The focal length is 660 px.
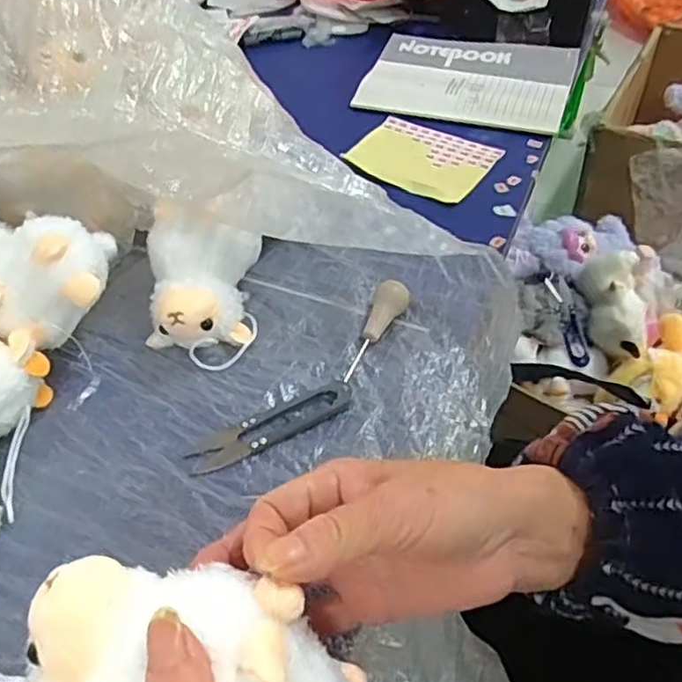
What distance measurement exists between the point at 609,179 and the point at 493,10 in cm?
58.5

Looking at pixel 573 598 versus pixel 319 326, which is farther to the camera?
pixel 319 326

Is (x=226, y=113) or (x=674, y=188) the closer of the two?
(x=226, y=113)

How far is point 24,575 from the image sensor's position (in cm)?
33.6

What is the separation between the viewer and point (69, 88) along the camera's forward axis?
0.415 meters

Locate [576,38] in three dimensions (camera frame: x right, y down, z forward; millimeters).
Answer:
(268, -345, 748)

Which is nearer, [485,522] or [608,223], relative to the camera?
[485,522]

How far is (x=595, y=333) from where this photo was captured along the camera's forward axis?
82.2 centimetres

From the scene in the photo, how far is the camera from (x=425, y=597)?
0.288m

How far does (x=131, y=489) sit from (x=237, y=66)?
30.9 cm

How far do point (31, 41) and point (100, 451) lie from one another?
0.267 m

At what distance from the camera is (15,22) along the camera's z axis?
405 millimetres

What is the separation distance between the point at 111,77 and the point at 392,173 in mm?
239

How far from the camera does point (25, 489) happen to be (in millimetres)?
368

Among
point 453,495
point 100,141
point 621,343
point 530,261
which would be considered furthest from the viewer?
point 530,261

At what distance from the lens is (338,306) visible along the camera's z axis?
1.512ft

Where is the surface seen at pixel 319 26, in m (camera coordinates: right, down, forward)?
(-0.025, -0.369, 0.756)

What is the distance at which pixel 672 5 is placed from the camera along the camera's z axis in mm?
1993

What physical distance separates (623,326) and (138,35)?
0.611 metres

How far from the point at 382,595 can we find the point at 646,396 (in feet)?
1.921

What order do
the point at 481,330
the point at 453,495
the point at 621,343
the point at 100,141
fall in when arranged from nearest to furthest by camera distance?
the point at 453,495 → the point at 100,141 → the point at 481,330 → the point at 621,343

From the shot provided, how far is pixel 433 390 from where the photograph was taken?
16.18 inches

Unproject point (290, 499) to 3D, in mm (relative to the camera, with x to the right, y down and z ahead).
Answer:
(-21, 66, 284)
